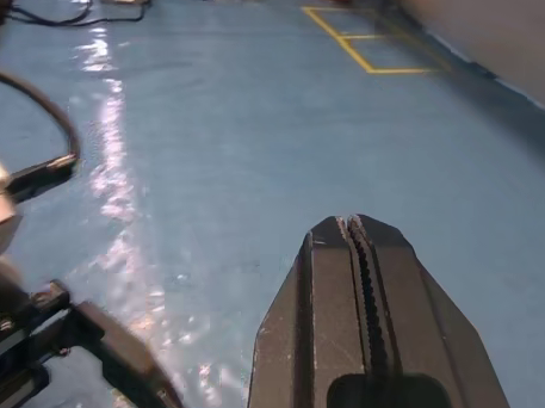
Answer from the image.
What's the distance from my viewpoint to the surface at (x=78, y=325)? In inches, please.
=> 8.2 in.
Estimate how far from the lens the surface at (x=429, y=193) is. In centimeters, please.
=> 44.2 cm.
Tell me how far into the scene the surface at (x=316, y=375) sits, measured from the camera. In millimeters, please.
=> 62 mm.
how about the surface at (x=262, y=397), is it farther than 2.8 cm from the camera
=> Yes.
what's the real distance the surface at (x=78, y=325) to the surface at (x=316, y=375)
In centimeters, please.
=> 17.5 cm.
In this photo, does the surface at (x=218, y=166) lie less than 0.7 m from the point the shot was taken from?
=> Yes.
